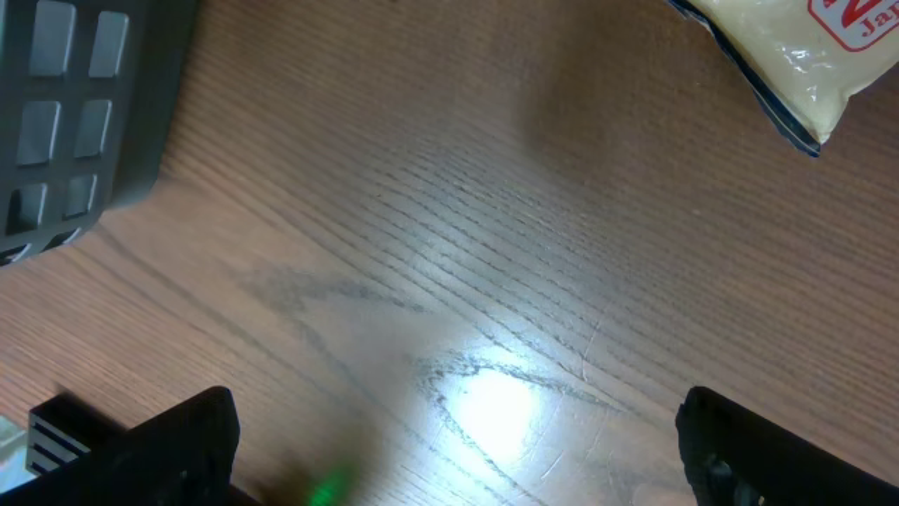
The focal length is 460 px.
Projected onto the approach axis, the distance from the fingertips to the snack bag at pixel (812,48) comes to 72 mm.
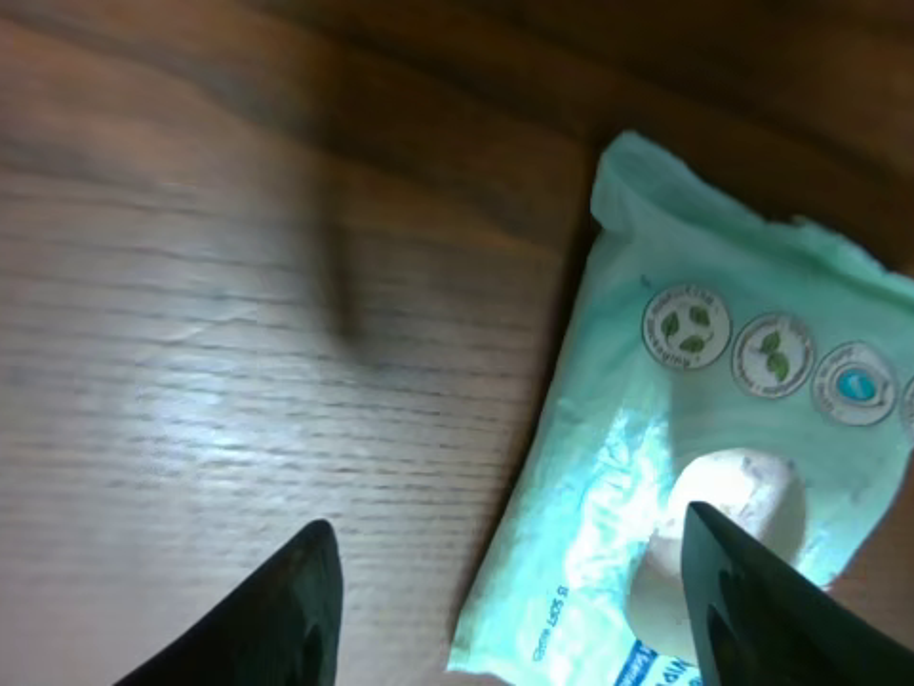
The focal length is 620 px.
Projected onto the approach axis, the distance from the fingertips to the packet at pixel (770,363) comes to 34 mm.
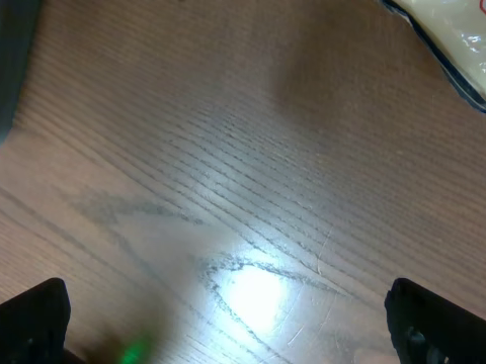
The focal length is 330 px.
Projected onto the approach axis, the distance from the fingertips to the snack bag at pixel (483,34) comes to 72 mm.
